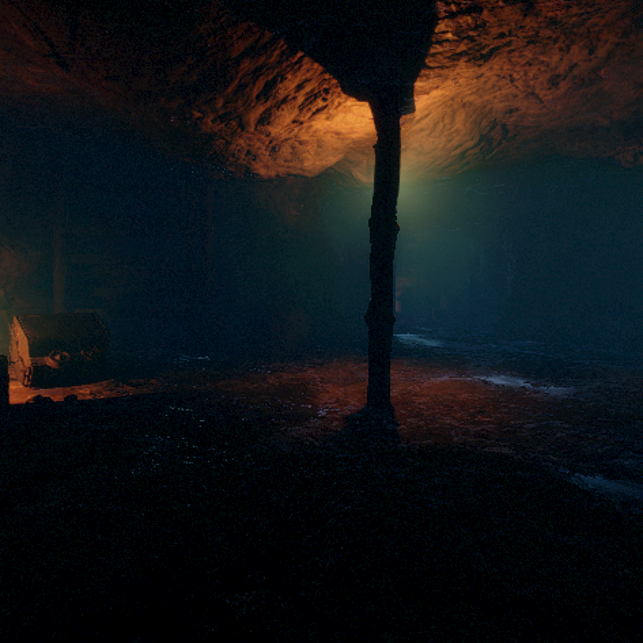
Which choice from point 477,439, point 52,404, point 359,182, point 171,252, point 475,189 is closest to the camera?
point 477,439

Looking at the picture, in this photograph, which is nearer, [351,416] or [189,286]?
[351,416]

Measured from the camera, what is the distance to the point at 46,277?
10.7 metres

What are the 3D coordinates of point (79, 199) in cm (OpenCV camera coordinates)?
(-619, -312, 1055)

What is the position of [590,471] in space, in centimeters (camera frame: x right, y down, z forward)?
(270, 152, 471)

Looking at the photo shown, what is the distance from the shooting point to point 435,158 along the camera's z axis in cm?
1019

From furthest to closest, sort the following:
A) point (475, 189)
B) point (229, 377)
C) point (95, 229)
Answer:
1. point (475, 189)
2. point (95, 229)
3. point (229, 377)

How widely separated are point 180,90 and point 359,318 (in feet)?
40.3

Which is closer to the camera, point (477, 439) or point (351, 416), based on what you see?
point (477, 439)

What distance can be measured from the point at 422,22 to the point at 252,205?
7683mm

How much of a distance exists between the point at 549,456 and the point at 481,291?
1896 centimetres

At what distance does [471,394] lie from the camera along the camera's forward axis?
759cm

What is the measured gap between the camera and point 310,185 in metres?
12.1

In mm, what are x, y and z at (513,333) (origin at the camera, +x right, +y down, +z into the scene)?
(6891, 456, 16706)

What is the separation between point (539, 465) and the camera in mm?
4649

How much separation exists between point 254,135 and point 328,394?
4.72 meters

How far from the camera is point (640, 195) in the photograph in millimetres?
14214

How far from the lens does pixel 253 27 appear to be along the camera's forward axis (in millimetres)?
4984

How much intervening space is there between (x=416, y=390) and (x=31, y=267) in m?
9.37

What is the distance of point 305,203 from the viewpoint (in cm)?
1229

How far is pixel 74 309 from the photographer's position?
11.2 metres

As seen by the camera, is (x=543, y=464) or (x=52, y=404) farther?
(x=52, y=404)

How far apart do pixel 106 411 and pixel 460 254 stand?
23.3 meters
